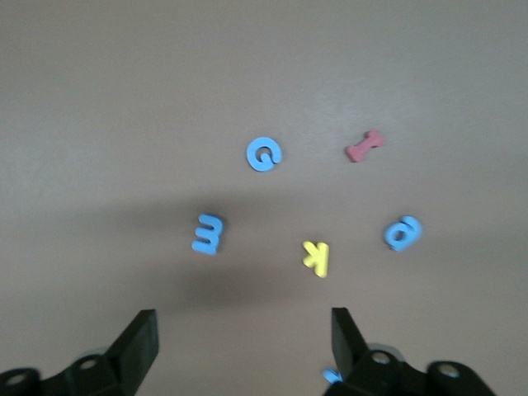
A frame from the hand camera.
### What is the depth value of the blue letter at (262, 164)? In metres, please.
0.313m

### Please work out how wide the blue letter at (262, 164) is. In metres, please.
0.034m

